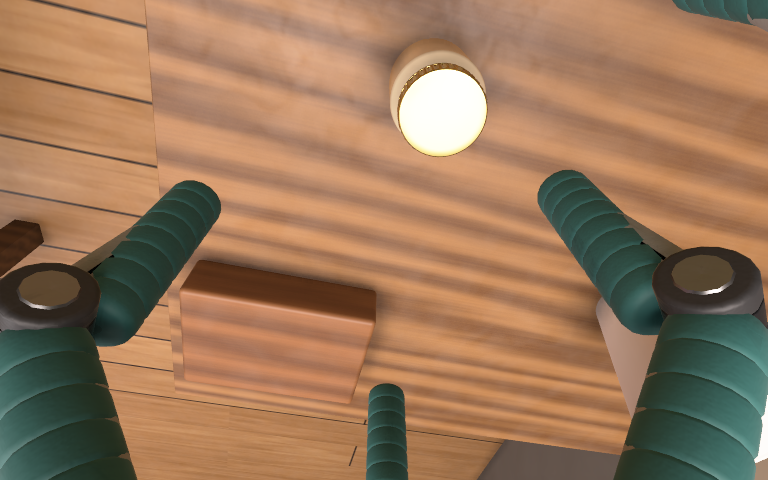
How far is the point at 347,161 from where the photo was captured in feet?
1.386

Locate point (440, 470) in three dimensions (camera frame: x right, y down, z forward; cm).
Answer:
(28.3, 115.4, 205.5)

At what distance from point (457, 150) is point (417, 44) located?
105 mm

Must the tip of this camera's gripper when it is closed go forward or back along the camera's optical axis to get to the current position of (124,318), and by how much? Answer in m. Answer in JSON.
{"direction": "back", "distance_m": 0.056}

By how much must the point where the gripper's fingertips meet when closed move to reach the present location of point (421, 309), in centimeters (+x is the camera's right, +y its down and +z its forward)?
(5.0, 8.0, 40.8)

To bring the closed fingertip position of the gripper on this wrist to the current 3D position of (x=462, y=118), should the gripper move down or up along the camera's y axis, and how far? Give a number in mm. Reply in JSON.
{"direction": "up", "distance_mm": 99}

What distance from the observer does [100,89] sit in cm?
103.2

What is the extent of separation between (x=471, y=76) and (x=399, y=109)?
2.12 inches

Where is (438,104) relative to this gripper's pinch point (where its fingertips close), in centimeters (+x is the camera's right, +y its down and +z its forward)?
(3.9, -10.8, 16.2)

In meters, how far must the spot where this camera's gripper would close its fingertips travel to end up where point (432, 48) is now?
0.244

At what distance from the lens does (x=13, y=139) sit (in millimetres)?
1105

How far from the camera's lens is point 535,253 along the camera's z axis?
1.597 feet

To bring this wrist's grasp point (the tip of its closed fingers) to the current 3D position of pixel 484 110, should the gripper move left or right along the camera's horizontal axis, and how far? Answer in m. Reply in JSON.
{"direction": "right", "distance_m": 0.073}

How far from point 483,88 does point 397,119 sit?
69 mm

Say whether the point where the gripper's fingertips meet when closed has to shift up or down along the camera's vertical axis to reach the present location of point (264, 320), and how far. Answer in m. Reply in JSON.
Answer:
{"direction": "down", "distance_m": 0.080}

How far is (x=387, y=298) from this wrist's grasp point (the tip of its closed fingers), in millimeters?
402

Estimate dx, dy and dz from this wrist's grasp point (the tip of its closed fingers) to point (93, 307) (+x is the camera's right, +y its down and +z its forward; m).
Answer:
(-0.048, 0.000, -0.061)

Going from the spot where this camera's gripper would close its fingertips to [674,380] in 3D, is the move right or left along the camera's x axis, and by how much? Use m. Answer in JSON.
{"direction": "right", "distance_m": 0.041}

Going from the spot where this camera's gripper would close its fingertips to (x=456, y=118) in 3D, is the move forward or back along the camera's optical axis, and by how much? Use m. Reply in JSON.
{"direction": "forward", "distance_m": 0.168}

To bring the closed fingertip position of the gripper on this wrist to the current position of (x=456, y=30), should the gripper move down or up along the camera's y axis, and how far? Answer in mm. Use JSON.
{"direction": "up", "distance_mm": 193}
